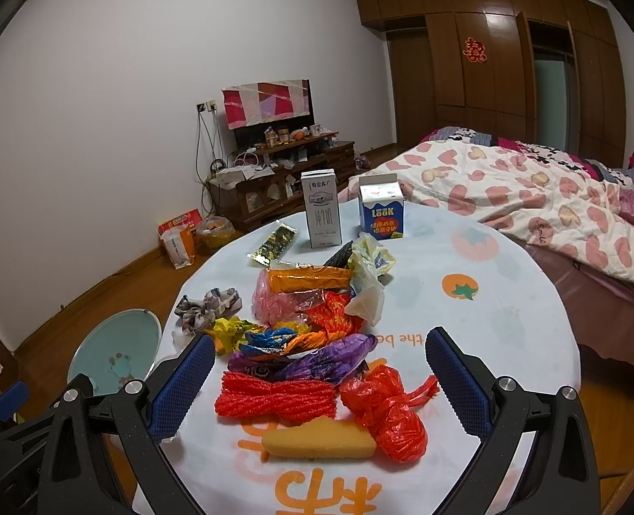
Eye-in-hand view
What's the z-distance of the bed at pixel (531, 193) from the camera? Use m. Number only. 0.7
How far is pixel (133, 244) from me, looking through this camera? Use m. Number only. 1.7
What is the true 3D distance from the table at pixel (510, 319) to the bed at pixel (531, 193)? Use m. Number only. 0.7
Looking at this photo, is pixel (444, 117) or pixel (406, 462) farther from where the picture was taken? pixel (444, 117)
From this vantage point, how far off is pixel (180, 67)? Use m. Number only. 1.5
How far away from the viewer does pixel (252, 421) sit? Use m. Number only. 0.2
